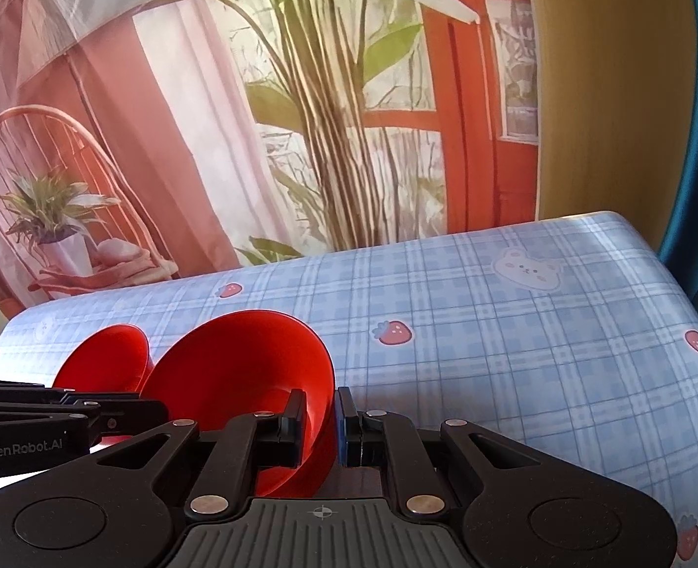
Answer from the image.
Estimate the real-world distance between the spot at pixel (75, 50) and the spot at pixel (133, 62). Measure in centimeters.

about 9.3 cm

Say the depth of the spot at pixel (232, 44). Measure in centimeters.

about 30.5 cm

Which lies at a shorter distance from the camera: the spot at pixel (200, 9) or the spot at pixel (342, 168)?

the spot at pixel (200, 9)

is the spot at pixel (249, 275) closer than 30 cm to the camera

no

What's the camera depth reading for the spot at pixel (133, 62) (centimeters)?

about 30.8 cm

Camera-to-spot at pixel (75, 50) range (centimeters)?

about 28.4 cm

